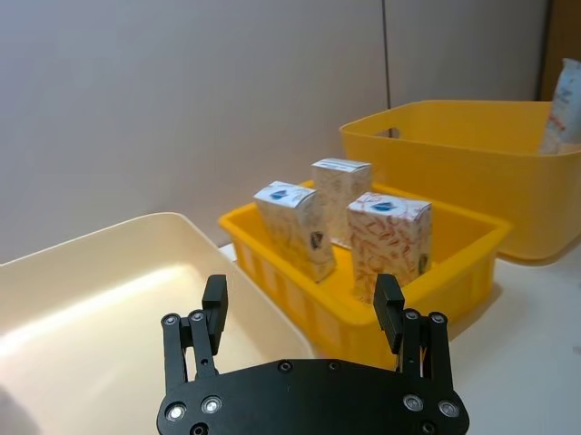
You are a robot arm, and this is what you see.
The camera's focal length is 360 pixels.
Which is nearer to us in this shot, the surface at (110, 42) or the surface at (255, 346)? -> surface at (255, 346)
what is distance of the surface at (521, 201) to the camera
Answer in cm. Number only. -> 32.8
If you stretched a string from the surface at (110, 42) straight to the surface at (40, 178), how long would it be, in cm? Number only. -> 15.9
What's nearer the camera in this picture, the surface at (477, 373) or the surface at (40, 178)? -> surface at (477, 373)
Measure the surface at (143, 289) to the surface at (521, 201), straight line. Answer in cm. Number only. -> 41.2
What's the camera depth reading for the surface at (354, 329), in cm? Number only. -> 22.7
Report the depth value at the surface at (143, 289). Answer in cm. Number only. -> 42.3
